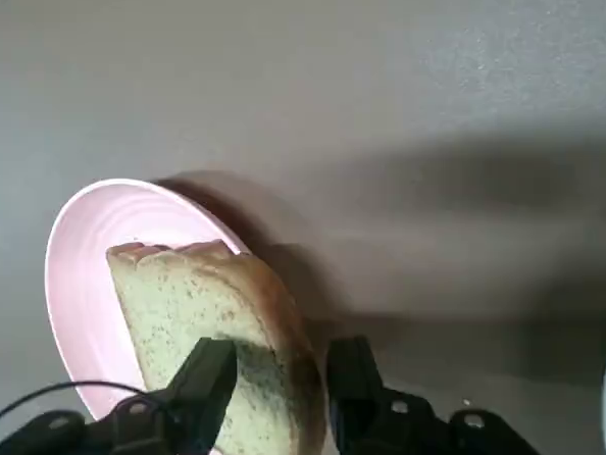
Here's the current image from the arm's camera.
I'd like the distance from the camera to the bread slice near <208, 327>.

about 17.7 cm

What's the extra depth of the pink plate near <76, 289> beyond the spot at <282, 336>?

about 11.5 cm

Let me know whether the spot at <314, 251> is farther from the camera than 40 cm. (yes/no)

no

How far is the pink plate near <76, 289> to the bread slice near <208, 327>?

about 14.2 cm

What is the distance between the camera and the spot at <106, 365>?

about 27.8 cm

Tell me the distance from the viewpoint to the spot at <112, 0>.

about 21.7 cm

